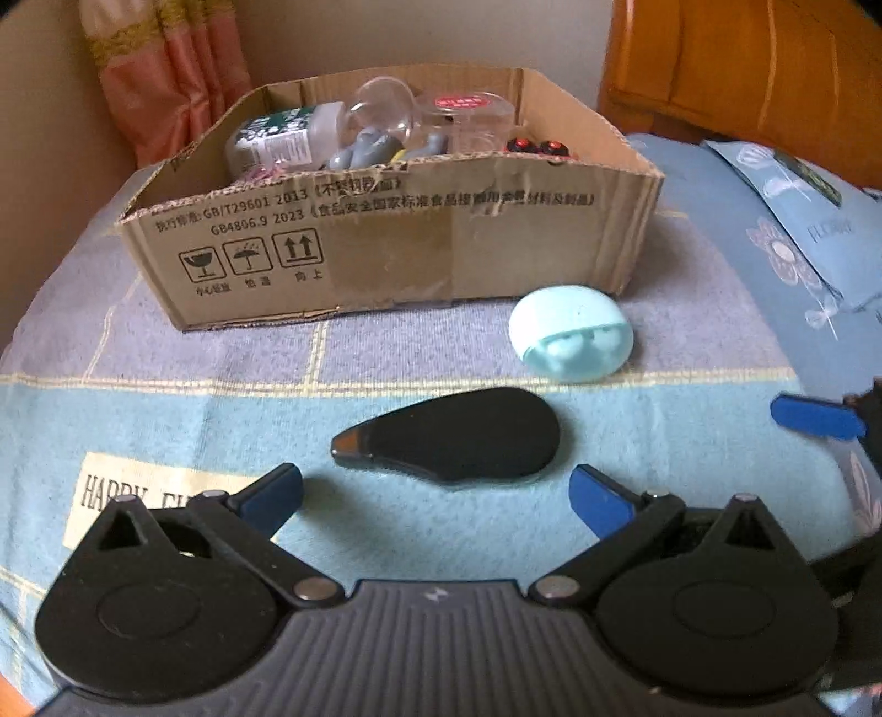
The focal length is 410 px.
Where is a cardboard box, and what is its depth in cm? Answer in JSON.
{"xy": [386, 243], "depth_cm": 16.9}
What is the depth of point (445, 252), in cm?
17.5
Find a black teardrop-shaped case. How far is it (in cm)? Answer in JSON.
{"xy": [452, 436], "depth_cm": 15.2}
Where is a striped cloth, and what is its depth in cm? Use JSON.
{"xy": [166, 359], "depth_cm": 18.7}
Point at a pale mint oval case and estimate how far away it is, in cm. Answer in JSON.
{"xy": [571, 334], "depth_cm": 16.9}
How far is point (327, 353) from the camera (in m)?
0.189
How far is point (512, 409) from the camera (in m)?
0.158
